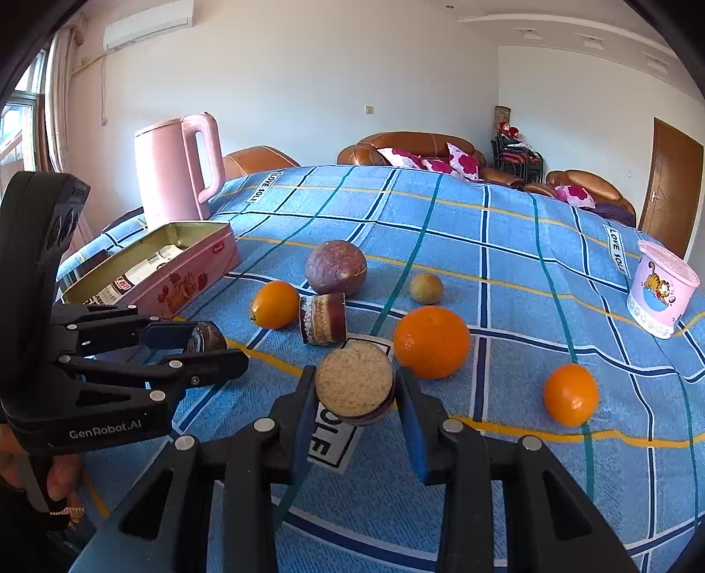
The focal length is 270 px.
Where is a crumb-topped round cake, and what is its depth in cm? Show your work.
Location: (355, 381)
Edge pixels: (324, 404), (385, 354)
Size in pixels = √((385 - 324)² + (404 - 354)²) = 79 px
True size ≈ 3.2 cm
Distance = focal length · true size / size in pixels = 270 · 3.2 / 79 = 10.9 cm
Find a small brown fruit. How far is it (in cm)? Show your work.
Location: (425, 288)
Edge pixels: (409, 288), (443, 288)
Size in pixels = 443 - 409 = 34 px
True size ≈ 2.8 cm
Distance = focal length · true size / size in pixels = 270 · 2.8 / 34 = 22.2 cm
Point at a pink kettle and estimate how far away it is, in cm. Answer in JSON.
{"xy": [176, 170], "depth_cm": 35.5}
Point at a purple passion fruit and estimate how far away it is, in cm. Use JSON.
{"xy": [336, 267], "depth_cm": 20.2}
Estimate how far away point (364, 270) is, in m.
0.21
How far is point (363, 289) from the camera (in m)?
0.24
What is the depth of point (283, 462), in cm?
6.3
